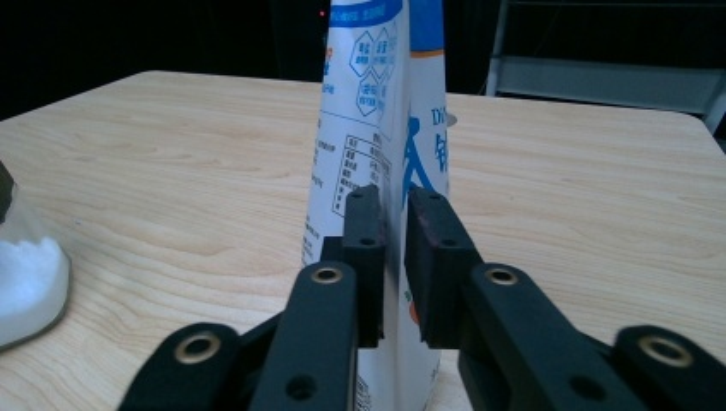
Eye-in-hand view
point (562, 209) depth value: 0.262 m
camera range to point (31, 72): 0.918 m
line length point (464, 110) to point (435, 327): 0.376 m
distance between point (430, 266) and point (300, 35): 1.562 m
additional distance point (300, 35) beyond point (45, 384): 1.279 m
